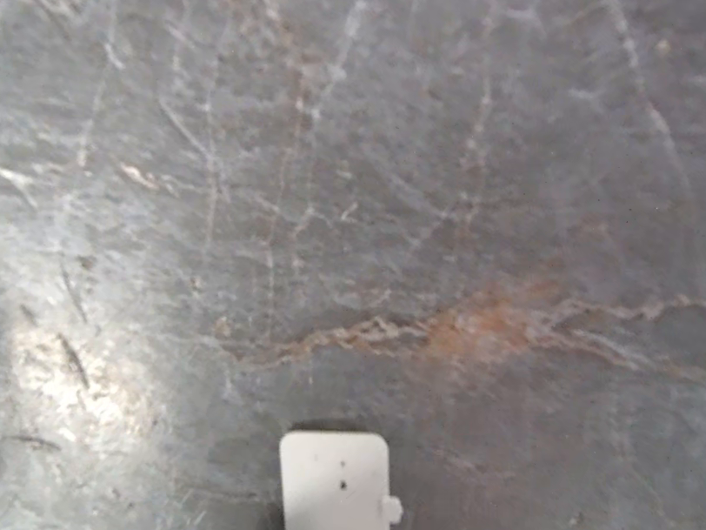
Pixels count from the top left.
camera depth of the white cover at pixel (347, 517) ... 4 inches
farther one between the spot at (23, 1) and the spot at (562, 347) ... the spot at (562, 347)
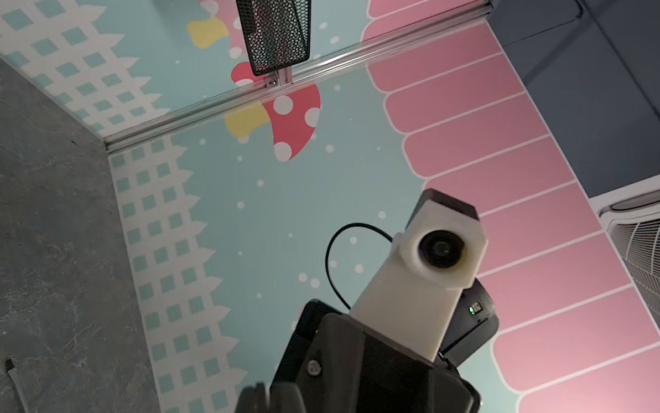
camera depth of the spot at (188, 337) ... 29 inches
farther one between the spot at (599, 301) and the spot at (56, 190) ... the spot at (599, 301)
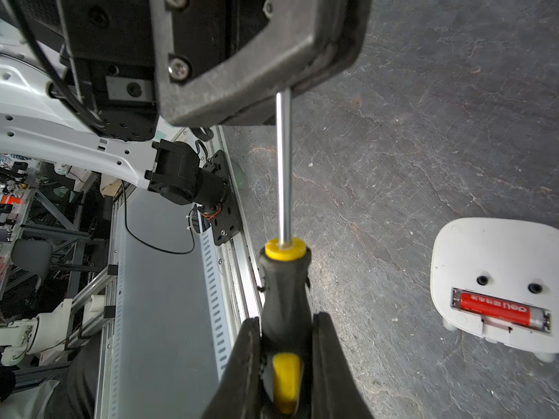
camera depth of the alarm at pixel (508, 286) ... 7 inches
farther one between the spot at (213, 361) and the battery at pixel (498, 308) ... the spot at (213, 361)
